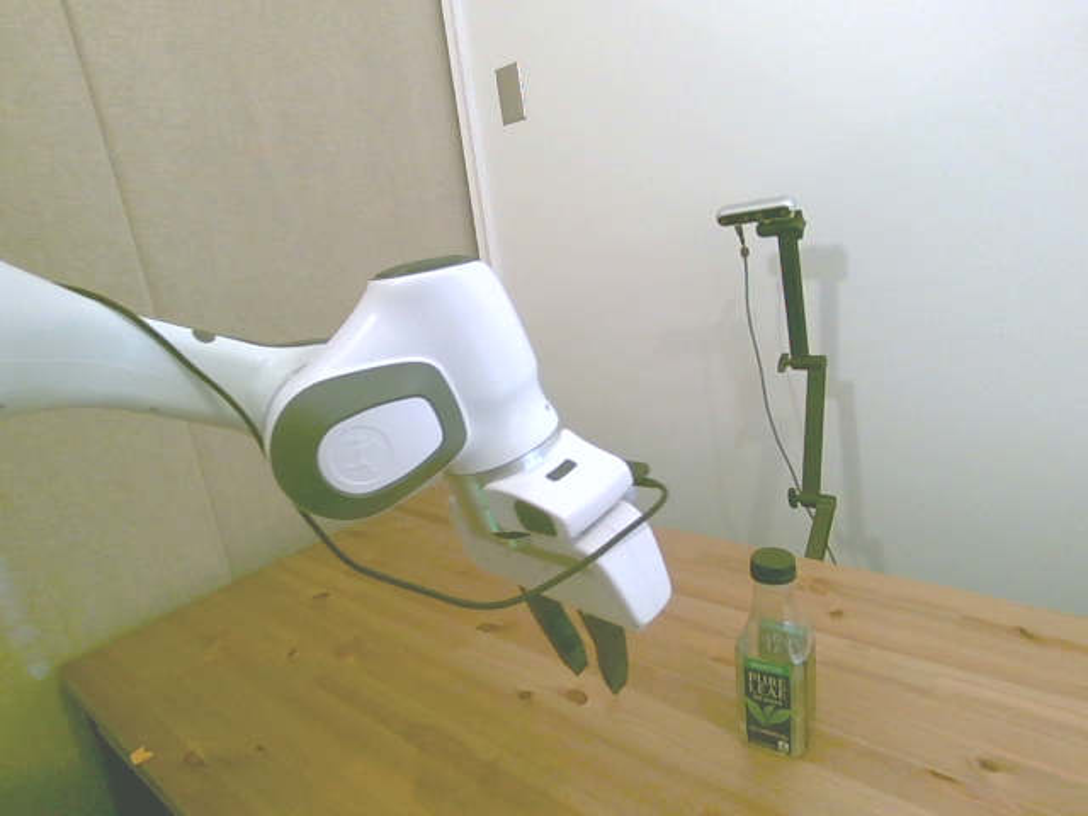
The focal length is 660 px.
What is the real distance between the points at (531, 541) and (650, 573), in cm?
9.3
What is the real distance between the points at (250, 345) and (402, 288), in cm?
14.6
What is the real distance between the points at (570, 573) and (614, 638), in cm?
7.6
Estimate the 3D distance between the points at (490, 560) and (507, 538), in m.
0.081
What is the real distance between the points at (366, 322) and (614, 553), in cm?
20.0
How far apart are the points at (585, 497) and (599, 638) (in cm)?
13.7
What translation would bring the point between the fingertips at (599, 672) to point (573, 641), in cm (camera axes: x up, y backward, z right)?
2.0, -1.3, -2.0
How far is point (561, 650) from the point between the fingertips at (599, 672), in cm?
3.4
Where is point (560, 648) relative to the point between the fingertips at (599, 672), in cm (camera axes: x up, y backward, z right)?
1.8, -0.4, -3.1
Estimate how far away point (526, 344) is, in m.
0.418
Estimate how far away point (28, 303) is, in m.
0.335
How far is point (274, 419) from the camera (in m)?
0.366
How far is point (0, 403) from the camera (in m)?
0.335
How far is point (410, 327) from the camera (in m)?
0.380
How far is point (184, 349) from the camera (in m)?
0.425
